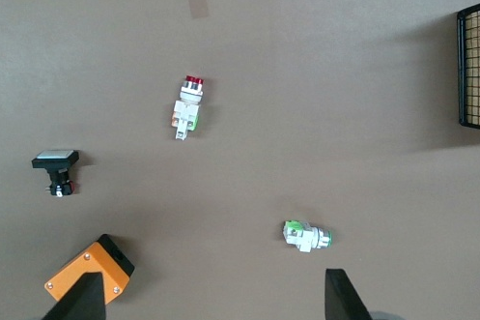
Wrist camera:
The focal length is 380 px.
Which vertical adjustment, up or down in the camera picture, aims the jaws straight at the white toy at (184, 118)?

Up.

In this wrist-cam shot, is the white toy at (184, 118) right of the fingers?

No.

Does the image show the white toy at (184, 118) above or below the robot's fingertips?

Above.

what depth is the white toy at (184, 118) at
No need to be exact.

Roughly 48 centimetres.

